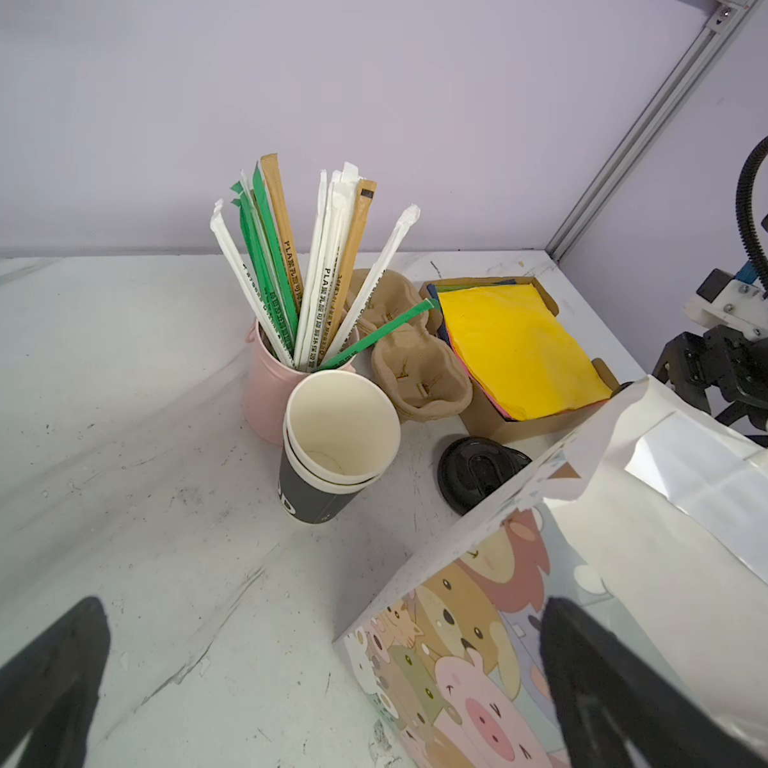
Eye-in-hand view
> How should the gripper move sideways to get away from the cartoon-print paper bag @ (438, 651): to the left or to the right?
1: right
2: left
2: left
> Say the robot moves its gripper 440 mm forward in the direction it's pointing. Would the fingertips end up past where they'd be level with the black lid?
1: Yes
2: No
1: Yes
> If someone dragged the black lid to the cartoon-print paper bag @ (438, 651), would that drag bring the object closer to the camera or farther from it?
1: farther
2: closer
2: closer
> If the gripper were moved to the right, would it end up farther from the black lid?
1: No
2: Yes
1: No
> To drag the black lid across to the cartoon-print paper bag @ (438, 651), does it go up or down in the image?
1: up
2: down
2: down
